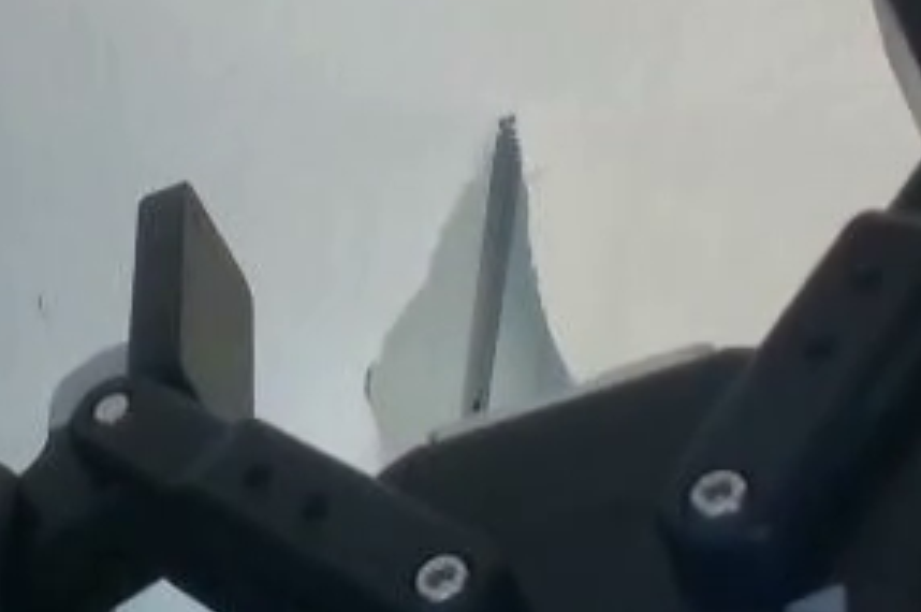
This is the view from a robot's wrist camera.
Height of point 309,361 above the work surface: 0 cm
